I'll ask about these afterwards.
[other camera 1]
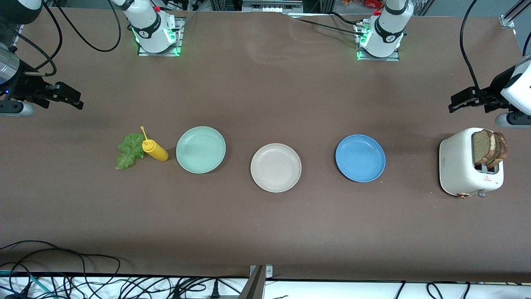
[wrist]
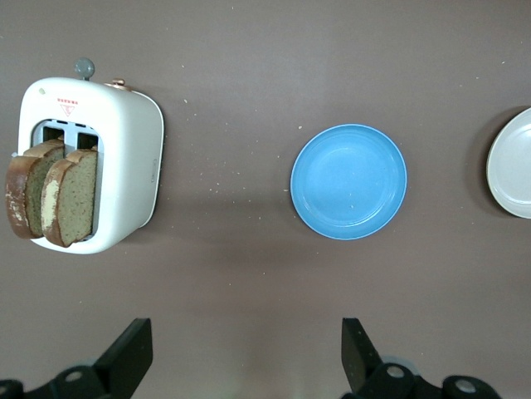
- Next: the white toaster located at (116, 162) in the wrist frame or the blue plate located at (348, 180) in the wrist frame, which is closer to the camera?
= white toaster
